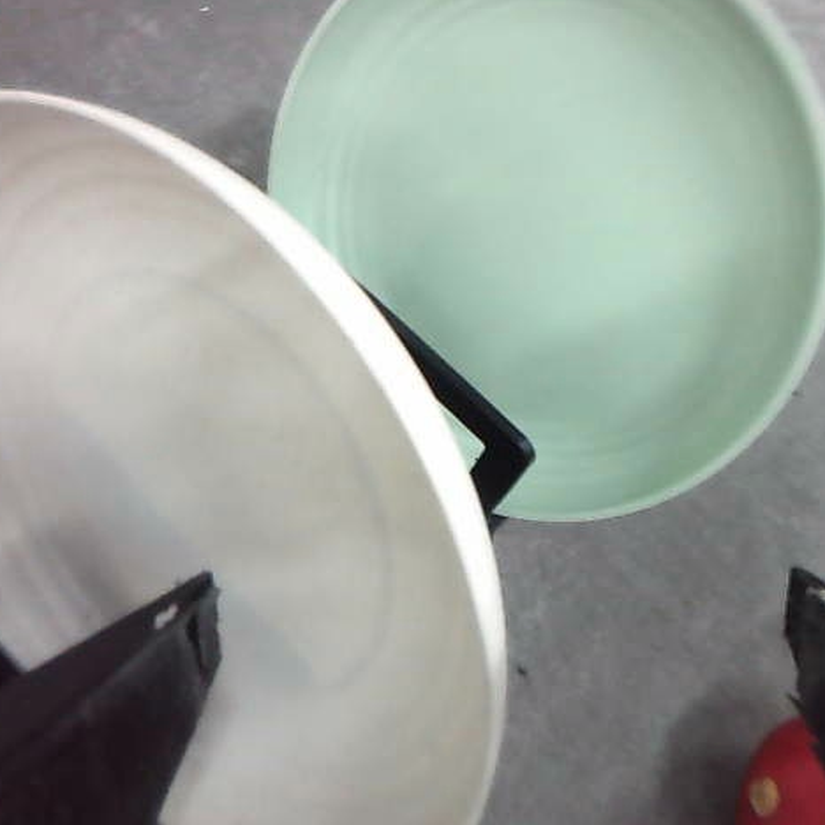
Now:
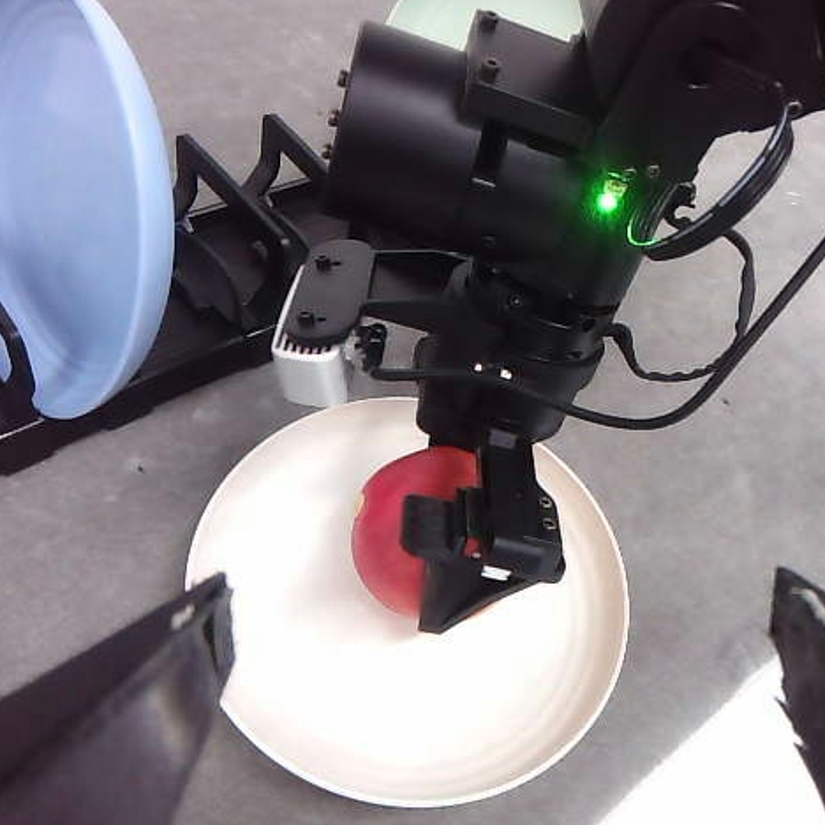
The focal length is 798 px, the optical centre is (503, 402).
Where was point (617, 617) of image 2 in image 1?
out of view
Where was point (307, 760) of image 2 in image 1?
out of view
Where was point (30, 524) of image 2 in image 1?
out of view
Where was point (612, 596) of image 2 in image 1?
out of view
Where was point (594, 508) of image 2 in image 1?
out of view
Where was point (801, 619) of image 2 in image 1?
on the gripper
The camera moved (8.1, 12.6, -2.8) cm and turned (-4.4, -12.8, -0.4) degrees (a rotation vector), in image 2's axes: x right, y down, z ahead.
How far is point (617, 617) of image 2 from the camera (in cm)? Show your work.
In image 1: out of view, so can't triangulate
Depth by eye ≈ 38.4 cm
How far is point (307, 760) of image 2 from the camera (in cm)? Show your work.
In image 1: out of view, so can't triangulate
Depth by eye ≈ 32.3 cm
